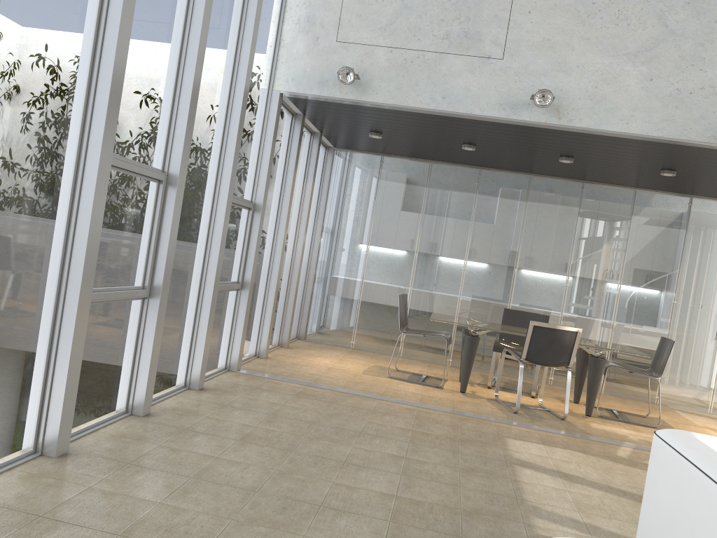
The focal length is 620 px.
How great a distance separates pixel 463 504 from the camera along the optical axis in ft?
11.4

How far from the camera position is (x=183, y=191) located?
4.19 m

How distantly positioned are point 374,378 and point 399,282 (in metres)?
2.07

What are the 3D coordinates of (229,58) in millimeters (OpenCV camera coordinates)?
(-1011, -1647, 4860)

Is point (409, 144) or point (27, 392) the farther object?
point (409, 144)

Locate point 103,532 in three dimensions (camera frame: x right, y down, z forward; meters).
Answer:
(-1.04, 1.07, 2.54)

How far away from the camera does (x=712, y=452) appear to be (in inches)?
99.0

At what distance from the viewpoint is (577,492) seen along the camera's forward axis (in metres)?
3.98

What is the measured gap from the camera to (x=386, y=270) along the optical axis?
8.48 meters

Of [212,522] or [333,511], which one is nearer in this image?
[212,522]

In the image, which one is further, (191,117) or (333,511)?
(191,117)

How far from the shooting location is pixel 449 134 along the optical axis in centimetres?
655

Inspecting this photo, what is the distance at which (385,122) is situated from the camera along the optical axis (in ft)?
21.3

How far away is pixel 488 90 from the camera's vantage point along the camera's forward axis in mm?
5577

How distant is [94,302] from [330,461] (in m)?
1.69

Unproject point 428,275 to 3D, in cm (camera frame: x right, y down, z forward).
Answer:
(95, 9, 840)

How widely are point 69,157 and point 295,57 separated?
10.5 feet

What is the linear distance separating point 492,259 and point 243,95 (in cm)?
445

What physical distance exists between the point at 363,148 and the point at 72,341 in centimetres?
562

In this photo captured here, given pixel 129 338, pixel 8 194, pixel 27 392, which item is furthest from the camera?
pixel 129 338

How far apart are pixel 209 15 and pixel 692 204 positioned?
6.48m

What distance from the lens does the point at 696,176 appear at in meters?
6.73

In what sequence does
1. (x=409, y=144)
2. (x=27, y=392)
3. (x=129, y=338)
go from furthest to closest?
(x=409, y=144) → (x=129, y=338) → (x=27, y=392)
